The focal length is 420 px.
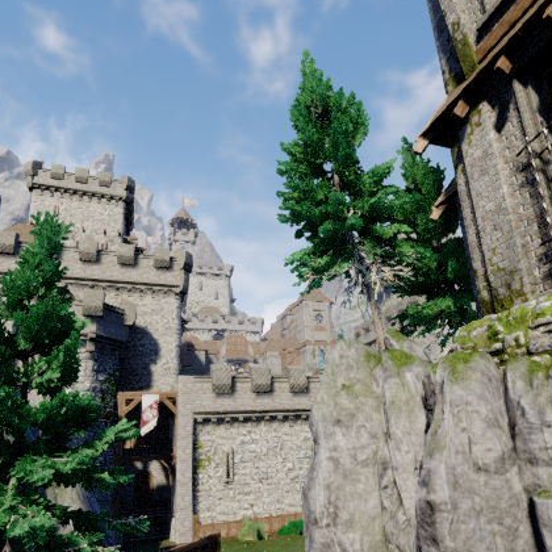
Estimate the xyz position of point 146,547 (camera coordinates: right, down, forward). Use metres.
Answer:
(-8.10, 17.08, 25.15)

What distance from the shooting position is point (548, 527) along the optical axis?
5314 mm

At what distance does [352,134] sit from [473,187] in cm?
735

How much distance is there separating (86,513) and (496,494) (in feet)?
30.4

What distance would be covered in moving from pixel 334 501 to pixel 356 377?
12.3 feet

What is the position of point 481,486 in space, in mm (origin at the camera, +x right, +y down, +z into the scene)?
(3313, 3396, 6284)

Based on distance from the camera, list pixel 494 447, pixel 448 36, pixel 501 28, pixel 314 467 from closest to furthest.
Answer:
pixel 494 447
pixel 314 467
pixel 501 28
pixel 448 36

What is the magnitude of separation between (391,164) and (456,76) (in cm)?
422

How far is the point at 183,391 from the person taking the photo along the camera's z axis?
29422mm

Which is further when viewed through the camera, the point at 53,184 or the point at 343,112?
the point at 53,184

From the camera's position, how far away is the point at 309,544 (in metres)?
8.57

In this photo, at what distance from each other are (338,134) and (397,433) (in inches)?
420

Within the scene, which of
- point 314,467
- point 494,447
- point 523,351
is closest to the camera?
point 494,447

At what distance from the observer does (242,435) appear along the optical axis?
29924 millimetres

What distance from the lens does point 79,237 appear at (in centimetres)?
5059

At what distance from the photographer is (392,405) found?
30.9ft

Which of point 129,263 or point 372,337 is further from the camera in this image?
point 372,337

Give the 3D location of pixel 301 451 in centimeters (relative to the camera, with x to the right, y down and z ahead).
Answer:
(200, 1347, 3080)

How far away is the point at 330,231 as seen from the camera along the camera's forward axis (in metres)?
14.8

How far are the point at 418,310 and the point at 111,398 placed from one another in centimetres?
2494

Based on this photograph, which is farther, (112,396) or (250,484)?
(112,396)

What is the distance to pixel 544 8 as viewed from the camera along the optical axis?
8931mm

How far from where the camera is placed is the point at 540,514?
17.8 ft
